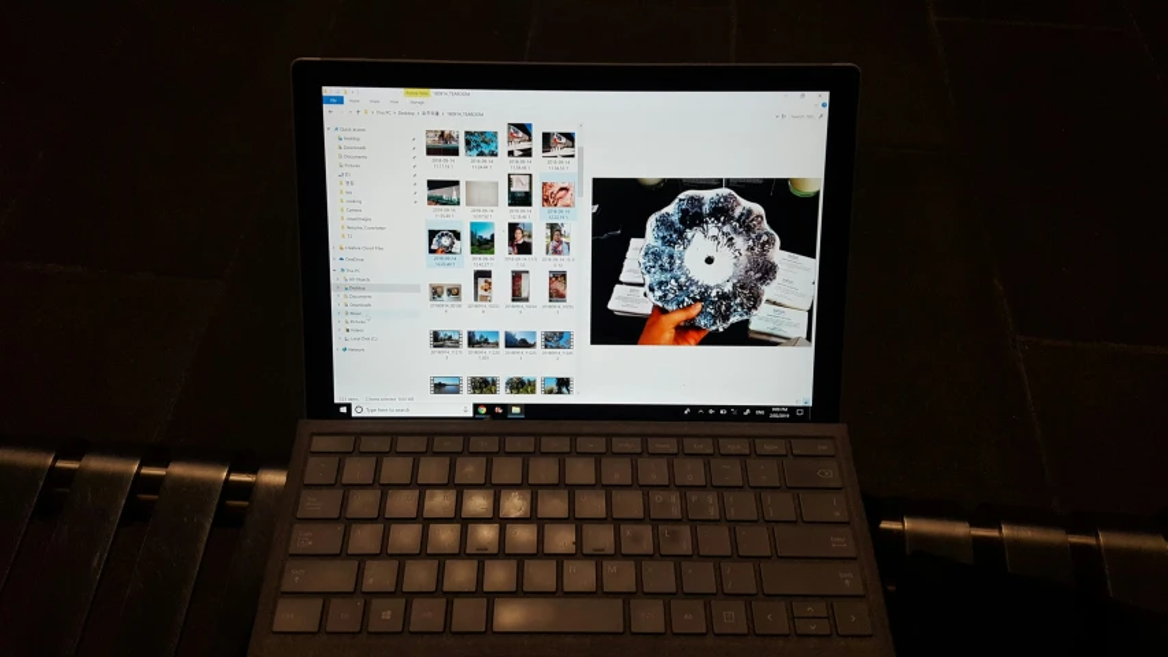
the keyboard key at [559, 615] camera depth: 0.52 meters
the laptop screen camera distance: 0.58 meters
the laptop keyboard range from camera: 0.55 meters
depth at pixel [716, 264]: 0.58 meters
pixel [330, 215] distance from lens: 0.57 meters
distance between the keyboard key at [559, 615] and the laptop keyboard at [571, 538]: 0.04 meters
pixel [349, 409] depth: 0.59 meters
